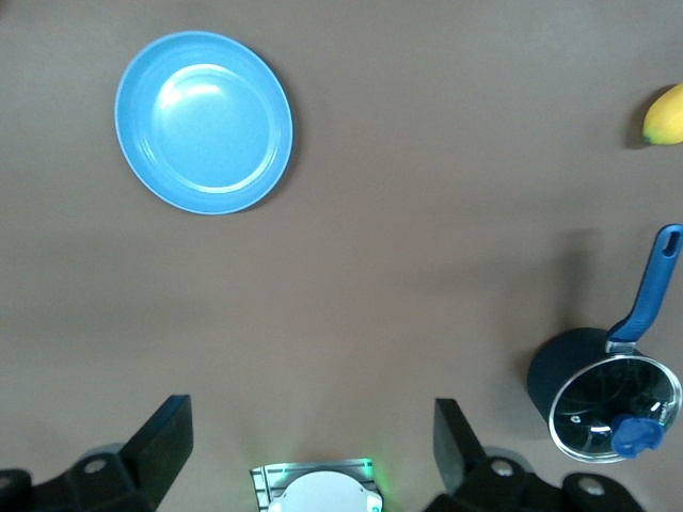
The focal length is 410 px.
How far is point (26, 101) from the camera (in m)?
0.475
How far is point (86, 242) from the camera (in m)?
0.531
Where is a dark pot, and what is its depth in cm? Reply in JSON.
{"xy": [602, 395], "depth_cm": 56.9}
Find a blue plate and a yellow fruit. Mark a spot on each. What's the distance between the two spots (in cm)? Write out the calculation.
Blue plate: at (203, 121), depth ≈ 48.3 cm
Yellow fruit: at (663, 114), depth ≈ 46.6 cm
Offset in the image plane ≈ 52.9 cm
Depth offset = 48.3 − 46.6 = 1.7 cm
Straight-line distance = √(offset in the image plane² + depth offset²) = √(52.9² + 1.7²) = 52.9 cm
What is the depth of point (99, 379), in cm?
60.0
